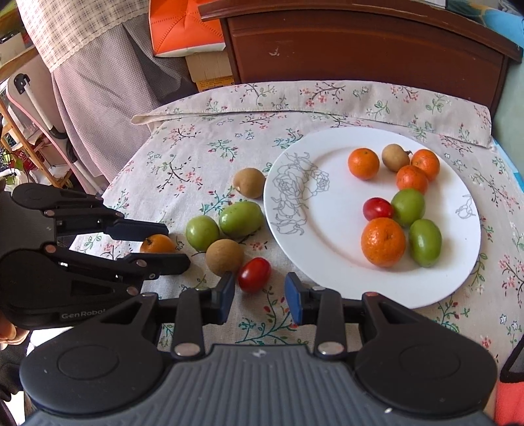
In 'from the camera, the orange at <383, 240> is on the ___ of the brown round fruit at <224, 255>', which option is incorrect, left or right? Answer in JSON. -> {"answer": "left"}
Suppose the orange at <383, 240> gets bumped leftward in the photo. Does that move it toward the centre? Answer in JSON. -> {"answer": "yes"}
